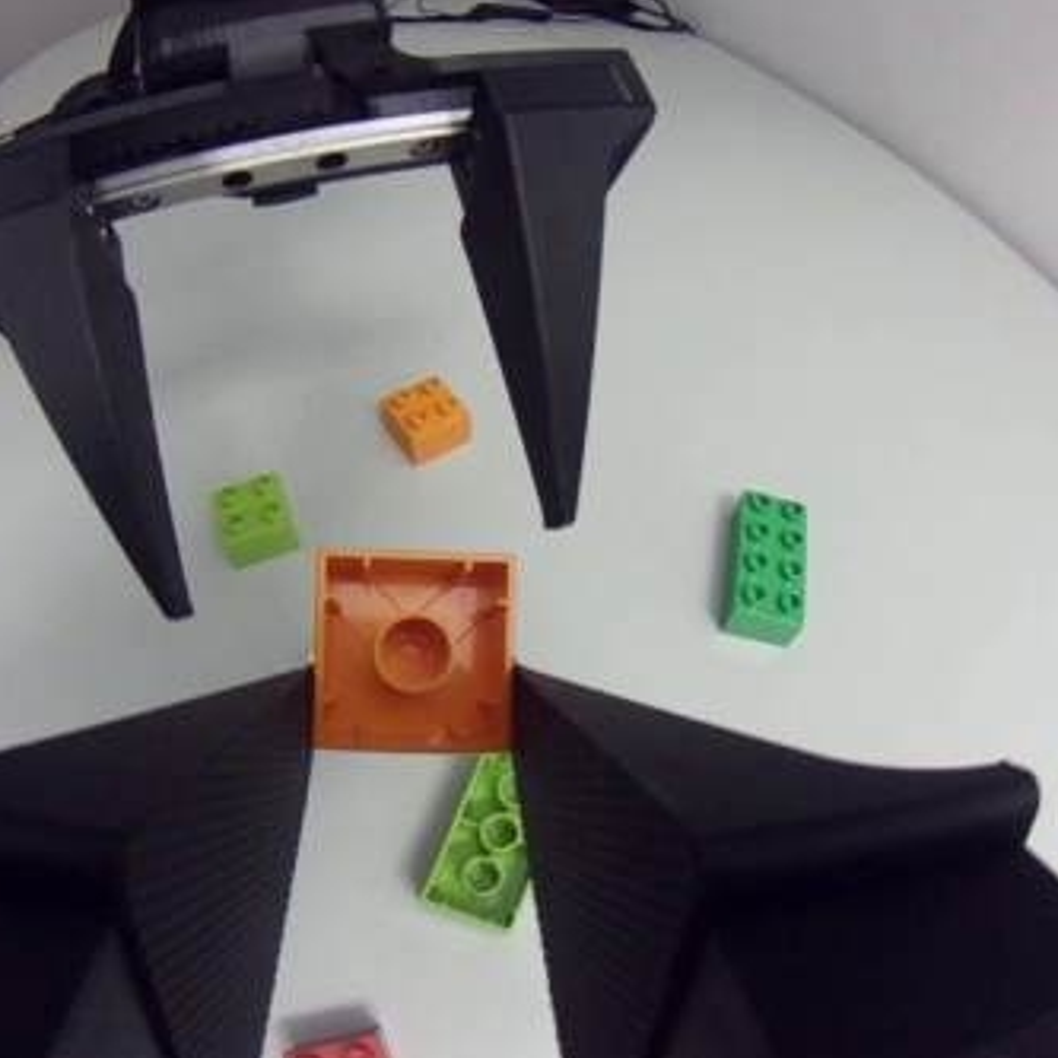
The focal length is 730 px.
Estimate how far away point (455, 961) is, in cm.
20.7
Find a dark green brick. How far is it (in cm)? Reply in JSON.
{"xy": [767, 560], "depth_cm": 27.1}
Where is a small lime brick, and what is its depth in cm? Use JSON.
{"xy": [258, 516], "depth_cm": 30.1}
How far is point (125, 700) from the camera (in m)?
0.27
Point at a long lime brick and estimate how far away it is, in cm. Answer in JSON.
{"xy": [481, 843], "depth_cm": 21.5}
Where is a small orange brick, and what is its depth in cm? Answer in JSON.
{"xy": [427, 417], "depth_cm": 32.7}
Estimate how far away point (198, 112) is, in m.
0.12
